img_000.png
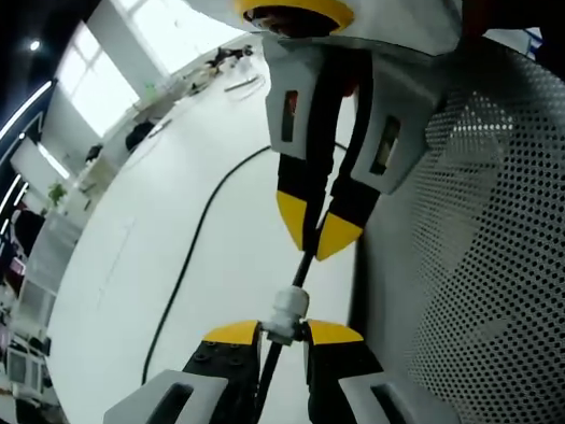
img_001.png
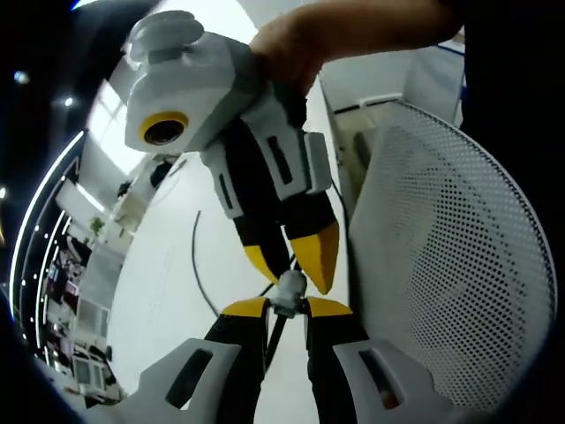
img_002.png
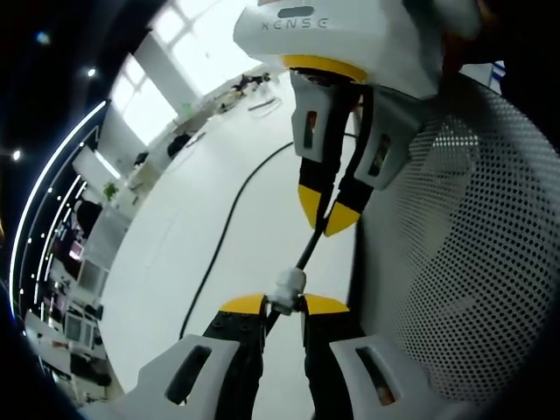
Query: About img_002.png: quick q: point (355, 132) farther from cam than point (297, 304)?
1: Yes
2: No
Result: 1
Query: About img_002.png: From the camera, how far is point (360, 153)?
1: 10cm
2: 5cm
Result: 1
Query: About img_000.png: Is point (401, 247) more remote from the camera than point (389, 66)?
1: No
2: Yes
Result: 2
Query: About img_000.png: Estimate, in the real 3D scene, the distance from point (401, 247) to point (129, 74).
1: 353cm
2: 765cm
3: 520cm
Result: 1
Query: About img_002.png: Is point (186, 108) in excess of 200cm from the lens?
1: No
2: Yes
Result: 2
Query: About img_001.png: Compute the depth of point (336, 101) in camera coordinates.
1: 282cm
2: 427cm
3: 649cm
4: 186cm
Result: 4
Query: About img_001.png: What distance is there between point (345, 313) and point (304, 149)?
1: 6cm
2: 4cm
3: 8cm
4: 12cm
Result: 3
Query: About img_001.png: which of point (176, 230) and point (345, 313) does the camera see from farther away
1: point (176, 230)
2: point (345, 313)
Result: 1
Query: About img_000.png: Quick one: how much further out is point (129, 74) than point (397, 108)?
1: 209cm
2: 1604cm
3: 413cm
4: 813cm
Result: 1
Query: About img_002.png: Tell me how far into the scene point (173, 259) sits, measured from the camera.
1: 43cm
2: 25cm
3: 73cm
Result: 1
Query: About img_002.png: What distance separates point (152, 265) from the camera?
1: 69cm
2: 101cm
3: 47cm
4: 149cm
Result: 3
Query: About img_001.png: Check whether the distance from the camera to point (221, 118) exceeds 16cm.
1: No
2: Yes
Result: 1
